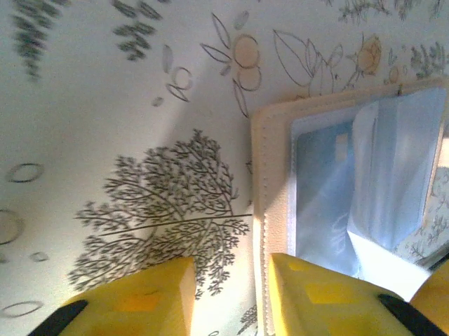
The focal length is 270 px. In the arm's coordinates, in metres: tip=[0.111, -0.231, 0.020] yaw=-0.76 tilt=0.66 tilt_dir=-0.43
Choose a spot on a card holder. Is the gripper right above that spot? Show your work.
Card holder: at (272, 176)
Where the gripper would land: (217, 256)
Gap right in the picture ~ 0.018 m
Gap up in the picture ~ 0.031 m
Picture right, in the arm's axes = (cos(yaw), sin(yaw)) = (cos(-0.76), sin(-0.76)) = (0.725, -0.689)
Picture up, in the arm's axes = (-sin(yaw), cos(yaw)) = (0.689, 0.725)
Move = gap right * picture right + gap up * picture up = 0.018 * (0.725, -0.689) + 0.031 * (0.689, 0.725) = (0.034, 0.010) m
Goal = tip + move = (0.111, -0.231) + (0.034, 0.010) = (0.145, -0.221) m
Length of the move = sqrt(0.034**2 + 0.010**2) = 0.035 m
Lined up (within 0.02 m)? 0.035 >= 0.02, so no
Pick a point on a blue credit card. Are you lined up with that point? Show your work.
Blue credit card: at (319, 182)
Where the gripper would land: (217, 256)
Gap right in the picture ~ 0.043 m
Gap up in the picture ~ 0.023 m
Picture right, in the arm's axes = (cos(yaw), sin(yaw)) = (cos(-0.76), sin(-0.76)) = (0.725, -0.689)
Picture up, in the arm's axes = (-sin(yaw), cos(yaw)) = (0.689, 0.725)
Move = gap right * picture right + gap up * picture up = 0.043 * (0.725, -0.689) + 0.023 * (0.689, 0.725) = (0.047, -0.013) m
Goal = tip + move = (0.111, -0.231) + (0.047, -0.013) = (0.158, -0.244) m
Length of the move = sqrt(0.047**2 + (-0.013)**2) = 0.049 m
Lined up (within 0.02 m)? 0.049 >= 0.02, so no
